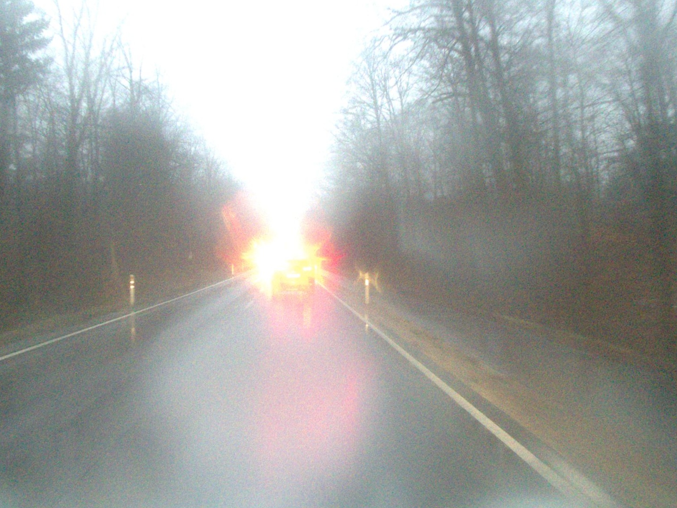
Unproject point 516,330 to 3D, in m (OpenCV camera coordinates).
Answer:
(4.51, 1.86, 19.26)

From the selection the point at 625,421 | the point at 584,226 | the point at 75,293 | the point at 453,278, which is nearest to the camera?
the point at 625,421

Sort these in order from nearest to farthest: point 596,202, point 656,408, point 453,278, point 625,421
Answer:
point 625,421, point 656,408, point 596,202, point 453,278

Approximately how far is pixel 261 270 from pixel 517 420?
22321mm

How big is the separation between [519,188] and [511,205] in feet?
15.8

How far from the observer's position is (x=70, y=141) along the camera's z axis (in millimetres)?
42320

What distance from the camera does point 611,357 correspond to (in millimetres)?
13558

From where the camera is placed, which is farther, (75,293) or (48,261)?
(75,293)

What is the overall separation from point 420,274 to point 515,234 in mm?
15436

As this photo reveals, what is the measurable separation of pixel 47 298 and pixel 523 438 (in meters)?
32.4

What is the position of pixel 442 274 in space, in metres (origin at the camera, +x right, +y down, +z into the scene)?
(6.36, 1.18, 46.17)

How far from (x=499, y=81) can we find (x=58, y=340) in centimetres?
1395

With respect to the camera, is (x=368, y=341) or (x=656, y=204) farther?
(x=368, y=341)

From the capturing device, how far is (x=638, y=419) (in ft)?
25.5

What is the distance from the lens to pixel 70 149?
139 feet

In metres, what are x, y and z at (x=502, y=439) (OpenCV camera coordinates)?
(1.50, 1.61, 6.91)

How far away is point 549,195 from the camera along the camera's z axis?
84.2 feet

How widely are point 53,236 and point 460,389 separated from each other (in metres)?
29.9

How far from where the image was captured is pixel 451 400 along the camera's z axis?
8.50m

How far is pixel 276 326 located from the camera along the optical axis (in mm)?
29338

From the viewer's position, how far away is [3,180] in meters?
32.0

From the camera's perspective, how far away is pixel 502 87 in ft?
66.1

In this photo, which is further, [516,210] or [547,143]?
[516,210]
